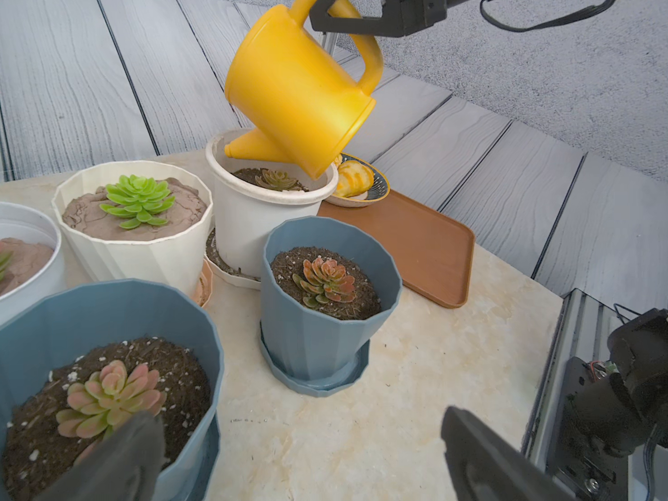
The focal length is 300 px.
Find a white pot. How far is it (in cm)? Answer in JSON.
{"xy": [254, 209], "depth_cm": 34.0}
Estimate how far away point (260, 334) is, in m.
0.360
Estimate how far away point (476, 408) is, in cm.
36.1
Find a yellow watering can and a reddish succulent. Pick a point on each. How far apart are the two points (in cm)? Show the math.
Yellow watering can: at (308, 108), depth ≈ 25.9 cm
Reddish succulent: at (326, 284), depth ≈ 29.9 cm
Offset across the image ≈ 14.7 cm
Depth offset = 29.9 - 25.9 = 4.0 cm
Distance = √(offset across the image² + depth offset²) = √(14.7² + 4.0²) = 15.2 cm
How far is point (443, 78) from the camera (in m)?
0.638
